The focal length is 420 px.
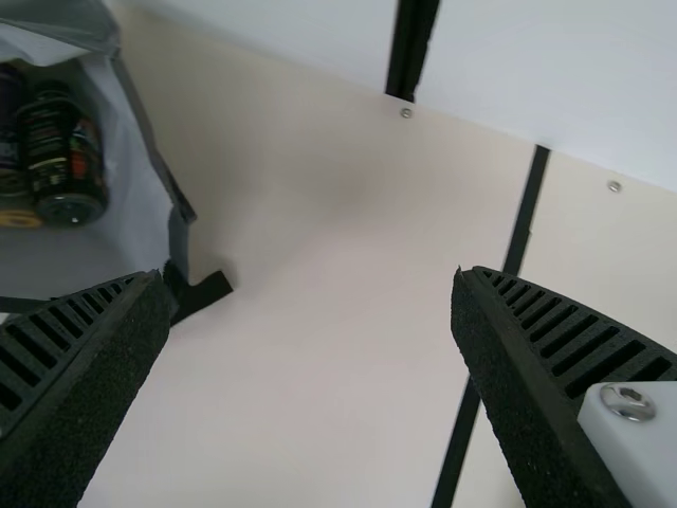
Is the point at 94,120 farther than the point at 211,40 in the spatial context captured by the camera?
No

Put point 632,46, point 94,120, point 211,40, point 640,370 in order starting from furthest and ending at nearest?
point 211,40
point 94,120
point 632,46
point 640,370

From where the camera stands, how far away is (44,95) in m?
0.444

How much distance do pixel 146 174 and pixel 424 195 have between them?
28.7cm

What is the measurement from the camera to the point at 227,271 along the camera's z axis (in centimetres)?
43.8

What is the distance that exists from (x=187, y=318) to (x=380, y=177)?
25.9 cm

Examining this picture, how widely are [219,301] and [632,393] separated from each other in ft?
1.319

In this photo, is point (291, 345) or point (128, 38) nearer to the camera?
point (291, 345)

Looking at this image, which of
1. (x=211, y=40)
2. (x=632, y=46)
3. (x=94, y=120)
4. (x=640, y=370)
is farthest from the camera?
(x=211, y=40)

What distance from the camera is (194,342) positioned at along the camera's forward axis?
0.413 metres

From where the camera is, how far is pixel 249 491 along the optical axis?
1.209 feet

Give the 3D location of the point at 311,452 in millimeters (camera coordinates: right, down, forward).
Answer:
(-25, 183, 380)

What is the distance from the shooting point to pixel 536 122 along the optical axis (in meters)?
0.467

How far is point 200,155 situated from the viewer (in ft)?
1.593

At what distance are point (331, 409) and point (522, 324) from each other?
0.335m

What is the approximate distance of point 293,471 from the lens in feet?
1.228

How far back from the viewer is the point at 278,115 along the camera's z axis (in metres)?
0.505

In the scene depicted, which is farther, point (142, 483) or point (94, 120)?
point (94, 120)

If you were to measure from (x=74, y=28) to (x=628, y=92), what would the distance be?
46.8cm

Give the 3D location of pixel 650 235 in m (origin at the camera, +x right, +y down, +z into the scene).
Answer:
(0.346, -0.020, 0.457)

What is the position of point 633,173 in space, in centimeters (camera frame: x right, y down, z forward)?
(34.0, -9.3, 47.6)

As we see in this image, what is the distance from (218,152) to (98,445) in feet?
1.463

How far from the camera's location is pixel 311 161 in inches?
19.05
